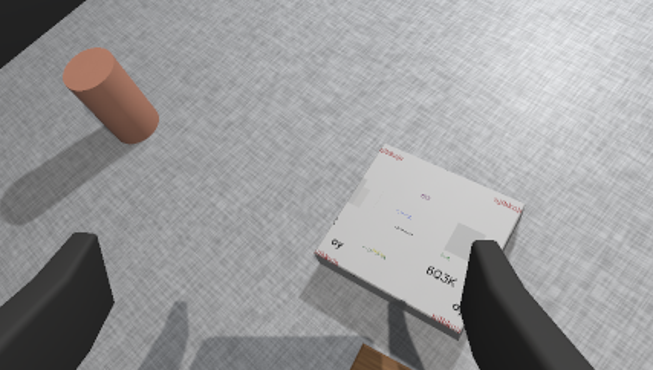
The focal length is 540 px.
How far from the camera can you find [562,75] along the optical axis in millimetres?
375

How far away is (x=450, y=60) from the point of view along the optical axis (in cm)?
39.9

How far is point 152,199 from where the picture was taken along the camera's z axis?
390mm

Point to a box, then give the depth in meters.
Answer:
(416, 234), 0.319 meters

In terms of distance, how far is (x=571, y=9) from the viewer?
1.312 feet

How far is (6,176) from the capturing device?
1.392 feet

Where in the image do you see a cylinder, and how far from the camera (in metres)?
(110,95), 0.368 metres

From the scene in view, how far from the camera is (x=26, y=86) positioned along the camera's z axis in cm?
46.7
